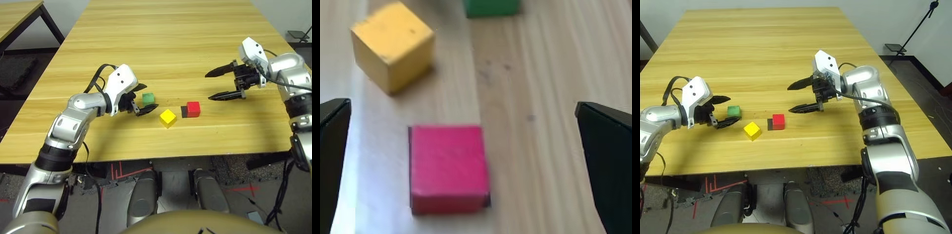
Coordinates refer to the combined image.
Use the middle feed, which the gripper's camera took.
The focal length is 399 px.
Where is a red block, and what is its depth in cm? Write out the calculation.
Location: (448, 168)
Opposite edges: (448, 126), (450, 213)
Size in the image = sqrt((450 - 448)^2 + (213 - 126)^2) = 87 px
Physical size: about 5.0 cm
Depth = focal length * physical size / size in the image = 399 * 5.0 / 87 = 22.9 cm
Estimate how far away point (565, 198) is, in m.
0.24
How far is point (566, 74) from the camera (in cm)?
29.1
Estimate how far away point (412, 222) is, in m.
0.23
